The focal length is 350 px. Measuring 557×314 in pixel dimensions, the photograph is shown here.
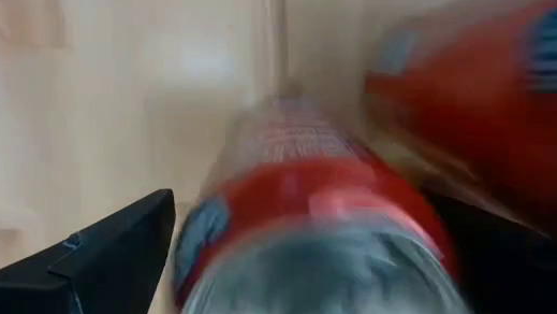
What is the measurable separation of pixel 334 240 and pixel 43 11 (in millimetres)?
163

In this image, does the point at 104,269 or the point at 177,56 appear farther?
the point at 177,56

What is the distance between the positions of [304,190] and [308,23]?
0.113 metres

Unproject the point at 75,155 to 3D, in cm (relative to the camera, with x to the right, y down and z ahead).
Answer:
(-10.0, -0.1, 16.8)

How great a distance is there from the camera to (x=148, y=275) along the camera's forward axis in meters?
0.087

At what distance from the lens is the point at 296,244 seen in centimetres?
6.3

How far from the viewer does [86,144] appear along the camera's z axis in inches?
6.58

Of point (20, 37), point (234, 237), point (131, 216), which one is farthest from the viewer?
point (20, 37)

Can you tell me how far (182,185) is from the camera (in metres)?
0.176

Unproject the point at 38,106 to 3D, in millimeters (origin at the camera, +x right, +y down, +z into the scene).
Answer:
(-114, -24, 160)

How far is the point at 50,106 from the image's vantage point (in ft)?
0.528

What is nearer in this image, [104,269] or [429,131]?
[104,269]

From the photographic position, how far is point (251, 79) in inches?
6.40

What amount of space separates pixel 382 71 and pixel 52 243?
186 millimetres

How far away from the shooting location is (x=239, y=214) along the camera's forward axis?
6.7 cm

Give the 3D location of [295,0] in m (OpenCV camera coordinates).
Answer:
(0.008, -0.069, 0.154)

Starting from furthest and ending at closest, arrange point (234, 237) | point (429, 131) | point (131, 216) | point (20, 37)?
point (20, 37)
point (429, 131)
point (131, 216)
point (234, 237)

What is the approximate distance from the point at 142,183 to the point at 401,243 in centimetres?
14.3

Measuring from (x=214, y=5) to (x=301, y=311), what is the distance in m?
0.132

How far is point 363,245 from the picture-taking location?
0.064 m

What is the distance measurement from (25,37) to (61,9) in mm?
22

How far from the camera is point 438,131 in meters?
0.101

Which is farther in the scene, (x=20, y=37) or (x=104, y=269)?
(x=20, y=37)
